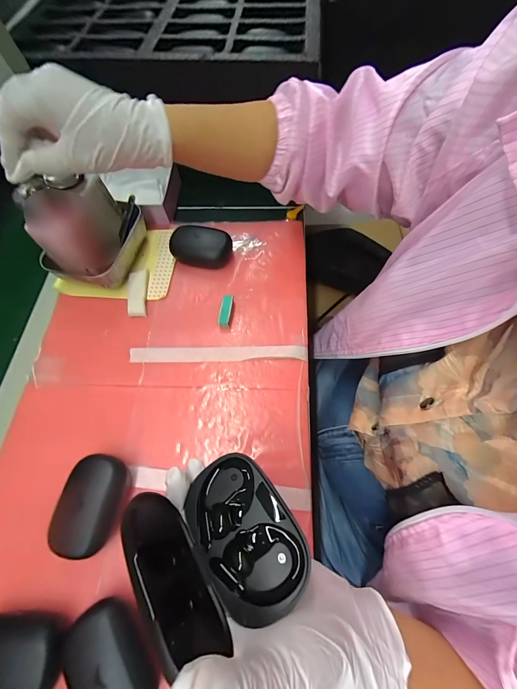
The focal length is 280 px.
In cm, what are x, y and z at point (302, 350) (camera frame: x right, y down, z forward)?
(5.5, 0.7, 34.7)

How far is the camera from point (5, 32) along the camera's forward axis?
0.307 meters

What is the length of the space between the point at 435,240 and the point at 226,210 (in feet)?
1.147

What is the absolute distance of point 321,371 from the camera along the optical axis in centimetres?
46.7

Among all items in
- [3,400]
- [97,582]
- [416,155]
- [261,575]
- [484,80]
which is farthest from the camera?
[3,400]

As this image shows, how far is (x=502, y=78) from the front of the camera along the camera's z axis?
6.59 inches

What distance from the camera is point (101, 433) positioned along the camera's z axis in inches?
12.43

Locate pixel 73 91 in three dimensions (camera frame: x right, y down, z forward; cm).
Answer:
(-15.1, -20.6, 22.5)

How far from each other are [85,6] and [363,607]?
0.750 m

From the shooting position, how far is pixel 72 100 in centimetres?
22.6

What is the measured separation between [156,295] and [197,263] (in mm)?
72

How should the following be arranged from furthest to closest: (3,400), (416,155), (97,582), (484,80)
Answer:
(3,400) > (97,582) > (416,155) > (484,80)

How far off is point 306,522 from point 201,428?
14.3 cm

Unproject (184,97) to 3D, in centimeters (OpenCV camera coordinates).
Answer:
(-9.8, -32.8, 36.9)

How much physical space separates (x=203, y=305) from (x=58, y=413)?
214mm

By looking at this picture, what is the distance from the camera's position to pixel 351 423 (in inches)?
11.02

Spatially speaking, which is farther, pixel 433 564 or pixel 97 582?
pixel 97 582

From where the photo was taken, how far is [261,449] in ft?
0.981

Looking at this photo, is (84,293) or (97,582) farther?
(84,293)

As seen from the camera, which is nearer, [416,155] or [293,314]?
[416,155]

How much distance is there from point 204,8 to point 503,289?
1.755 ft

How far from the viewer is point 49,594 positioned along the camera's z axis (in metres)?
0.251

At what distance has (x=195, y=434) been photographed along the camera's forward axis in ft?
1.016
